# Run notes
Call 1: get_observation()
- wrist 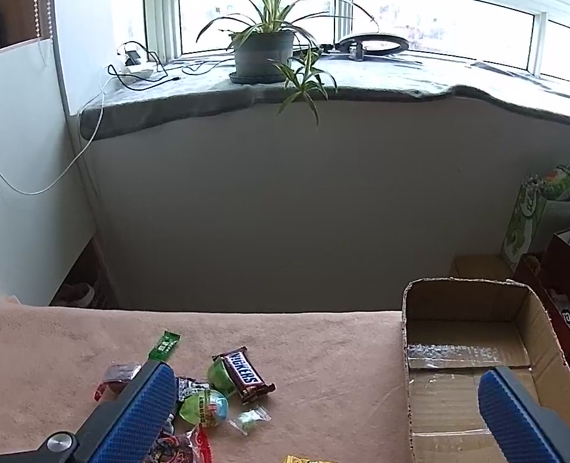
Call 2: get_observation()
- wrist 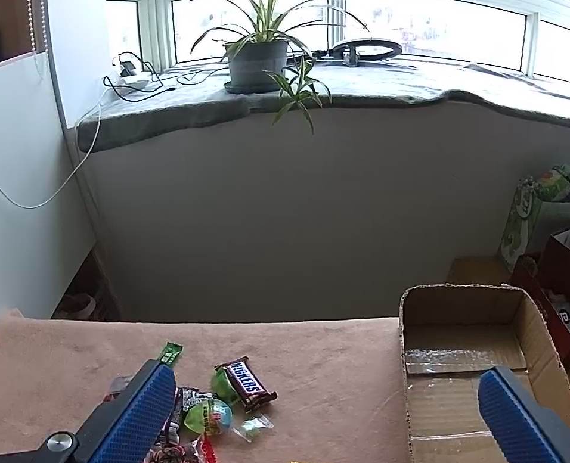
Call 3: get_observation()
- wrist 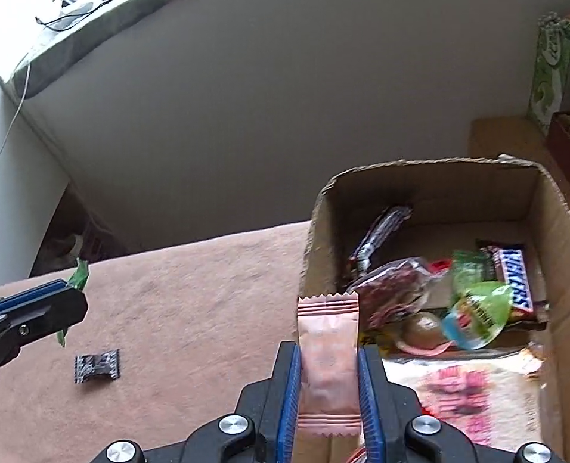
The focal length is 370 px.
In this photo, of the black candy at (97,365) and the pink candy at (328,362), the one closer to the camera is the pink candy.
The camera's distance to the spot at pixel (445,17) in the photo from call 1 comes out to 1236mm.
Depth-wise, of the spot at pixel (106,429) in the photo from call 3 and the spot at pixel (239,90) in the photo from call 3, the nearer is the spot at pixel (106,429) in the photo from call 3.
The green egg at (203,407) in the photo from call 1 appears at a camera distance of 329mm.
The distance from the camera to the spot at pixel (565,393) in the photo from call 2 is 258mm.
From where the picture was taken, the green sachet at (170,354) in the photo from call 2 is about 420mm away.
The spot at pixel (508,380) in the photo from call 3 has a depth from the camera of 161mm.
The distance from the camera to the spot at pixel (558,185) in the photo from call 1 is 689mm.
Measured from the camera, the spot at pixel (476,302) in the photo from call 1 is 398mm away.
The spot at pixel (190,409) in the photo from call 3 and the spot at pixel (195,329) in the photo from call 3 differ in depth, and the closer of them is the spot at pixel (190,409) in the photo from call 3.
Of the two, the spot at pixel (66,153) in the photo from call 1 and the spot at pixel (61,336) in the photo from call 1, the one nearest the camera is the spot at pixel (61,336) in the photo from call 1.
